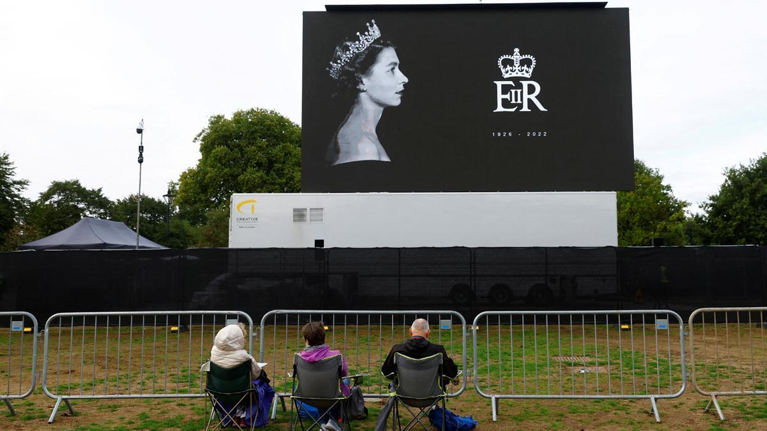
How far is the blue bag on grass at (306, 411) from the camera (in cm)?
569.9
